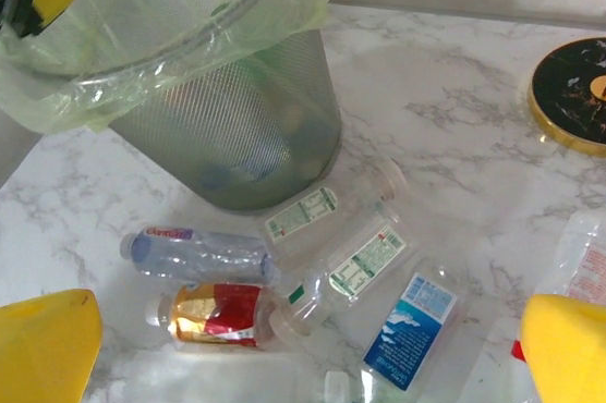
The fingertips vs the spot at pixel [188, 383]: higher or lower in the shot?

Higher

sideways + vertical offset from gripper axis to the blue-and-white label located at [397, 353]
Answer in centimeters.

Right: 7.1 cm, down: 22.7 cm

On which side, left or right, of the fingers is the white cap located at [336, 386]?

Right

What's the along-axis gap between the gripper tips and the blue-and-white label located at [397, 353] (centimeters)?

18.1 cm

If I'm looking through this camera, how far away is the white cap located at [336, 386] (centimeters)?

36.5 cm

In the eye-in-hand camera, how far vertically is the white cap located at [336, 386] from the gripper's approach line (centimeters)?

Down: 26.5 cm

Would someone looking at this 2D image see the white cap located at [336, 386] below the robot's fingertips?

Yes

